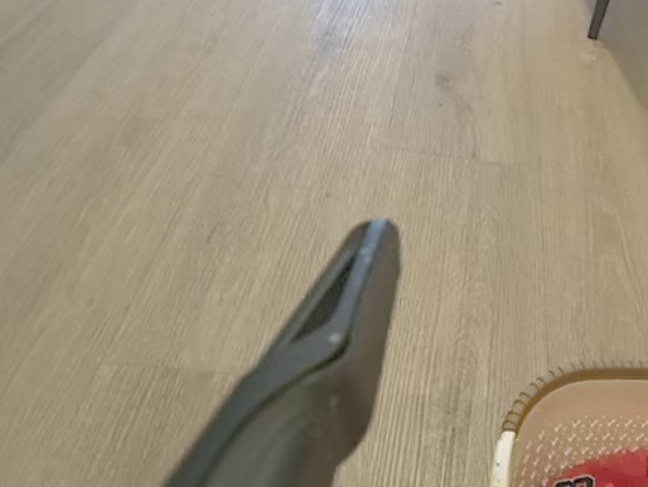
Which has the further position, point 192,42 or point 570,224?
point 192,42

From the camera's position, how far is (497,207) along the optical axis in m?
0.81

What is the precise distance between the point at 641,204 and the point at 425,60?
0.38 m

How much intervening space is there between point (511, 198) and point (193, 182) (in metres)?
0.34

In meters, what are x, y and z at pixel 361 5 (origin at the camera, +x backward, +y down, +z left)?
(-1.108, -0.358, -0.048)

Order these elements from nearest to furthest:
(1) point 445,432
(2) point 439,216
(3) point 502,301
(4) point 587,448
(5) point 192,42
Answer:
1. (4) point 587,448
2. (1) point 445,432
3. (3) point 502,301
4. (2) point 439,216
5. (5) point 192,42

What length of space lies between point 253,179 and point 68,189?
17.7 centimetres

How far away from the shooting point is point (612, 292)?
71.0 cm

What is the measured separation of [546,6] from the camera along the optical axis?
1.12 meters

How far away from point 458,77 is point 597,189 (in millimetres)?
270

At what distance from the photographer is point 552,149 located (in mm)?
872

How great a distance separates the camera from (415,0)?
1117 millimetres

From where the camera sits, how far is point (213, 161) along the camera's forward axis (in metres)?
0.88

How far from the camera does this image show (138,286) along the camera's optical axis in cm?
75.8

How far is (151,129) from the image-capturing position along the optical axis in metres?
0.92

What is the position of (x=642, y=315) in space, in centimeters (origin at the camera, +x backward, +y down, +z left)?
(-68.8, 7.7, -30.7)

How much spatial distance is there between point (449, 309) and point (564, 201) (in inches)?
8.14

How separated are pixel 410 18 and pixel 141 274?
21.93 inches

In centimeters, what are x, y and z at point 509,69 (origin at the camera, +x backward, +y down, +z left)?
(-99.1, -24.2, -24.8)

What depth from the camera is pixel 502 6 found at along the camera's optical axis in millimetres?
1115

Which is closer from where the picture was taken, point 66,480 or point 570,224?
point 66,480

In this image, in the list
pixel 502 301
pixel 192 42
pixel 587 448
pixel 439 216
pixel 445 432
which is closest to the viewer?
pixel 587 448

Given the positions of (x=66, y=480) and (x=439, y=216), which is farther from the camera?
(x=439, y=216)
